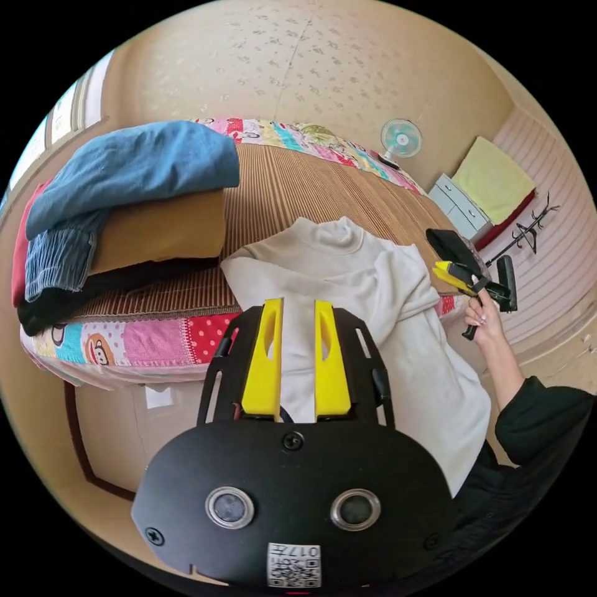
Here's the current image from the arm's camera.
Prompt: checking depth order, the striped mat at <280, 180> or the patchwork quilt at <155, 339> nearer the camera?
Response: The patchwork quilt

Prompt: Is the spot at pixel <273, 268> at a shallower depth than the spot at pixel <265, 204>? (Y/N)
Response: Y

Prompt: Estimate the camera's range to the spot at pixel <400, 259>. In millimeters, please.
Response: Approximately 469 millimeters

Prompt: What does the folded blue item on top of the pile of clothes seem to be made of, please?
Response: It seems to be made of soft fabric.

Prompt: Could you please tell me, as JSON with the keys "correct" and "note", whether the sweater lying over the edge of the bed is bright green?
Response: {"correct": false, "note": "The sweater over the edge of the bed is white, not bright green."}

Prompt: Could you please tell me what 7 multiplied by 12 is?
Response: 7 multiplied by 12 is 84.

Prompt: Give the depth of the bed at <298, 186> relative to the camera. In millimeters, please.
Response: Approximately 585 millimeters

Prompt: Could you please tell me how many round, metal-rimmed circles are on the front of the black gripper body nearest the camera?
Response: There are two round, metal-rimmed circles on it.

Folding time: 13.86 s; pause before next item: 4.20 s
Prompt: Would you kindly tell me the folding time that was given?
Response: The folding time given was 13.86 s.

